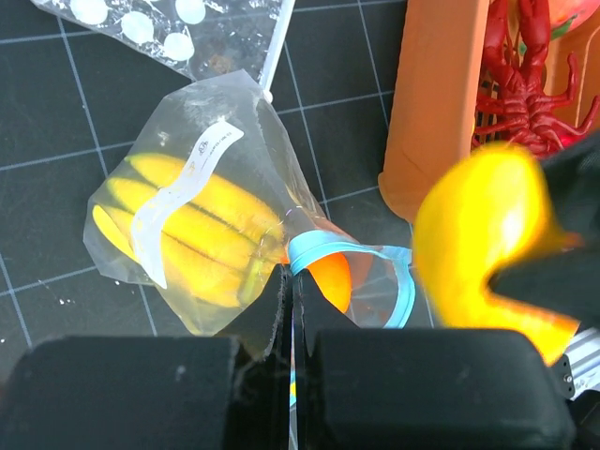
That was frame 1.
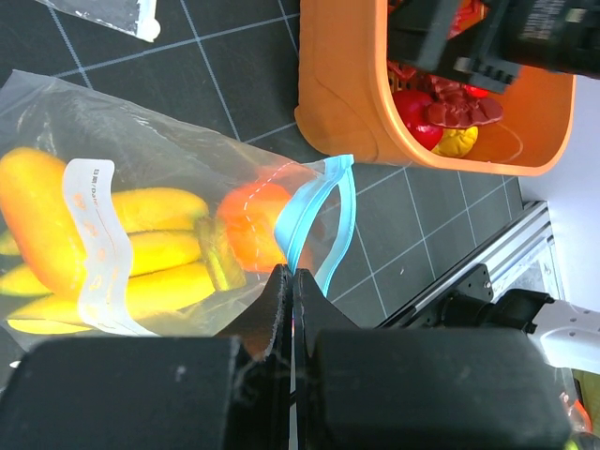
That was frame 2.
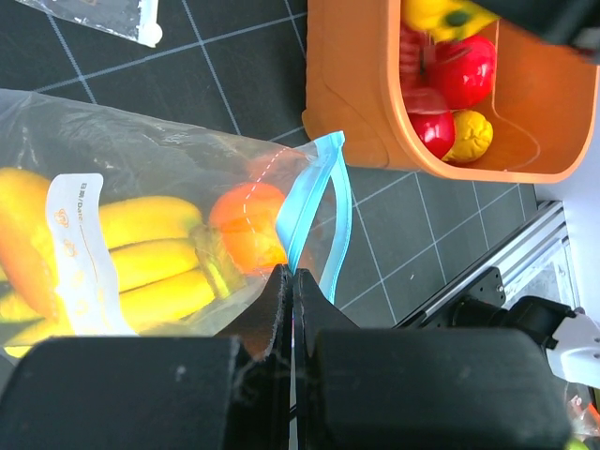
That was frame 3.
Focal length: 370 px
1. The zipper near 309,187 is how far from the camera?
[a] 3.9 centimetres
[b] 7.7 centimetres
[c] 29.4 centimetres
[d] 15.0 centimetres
[d] 15.0 centimetres
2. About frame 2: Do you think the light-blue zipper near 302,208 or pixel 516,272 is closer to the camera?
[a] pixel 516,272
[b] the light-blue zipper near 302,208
[b] the light-blue zipper near 302,208
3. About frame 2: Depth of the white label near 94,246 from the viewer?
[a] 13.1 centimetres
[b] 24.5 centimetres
[b] 24.5 centimetres
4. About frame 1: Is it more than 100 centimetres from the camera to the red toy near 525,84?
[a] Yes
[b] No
[b] No
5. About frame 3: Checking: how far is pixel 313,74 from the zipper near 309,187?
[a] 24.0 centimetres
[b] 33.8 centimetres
[a] 24.0 centimetres
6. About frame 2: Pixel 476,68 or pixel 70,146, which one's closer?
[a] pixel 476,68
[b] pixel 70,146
[a] pixel 476,68
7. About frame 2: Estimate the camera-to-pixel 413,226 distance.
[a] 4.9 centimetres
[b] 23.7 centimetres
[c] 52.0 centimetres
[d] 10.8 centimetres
[c] 52.0 centimetres
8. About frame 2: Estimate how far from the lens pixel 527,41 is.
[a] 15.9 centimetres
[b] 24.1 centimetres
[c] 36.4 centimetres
[b] 24.1 centimetres
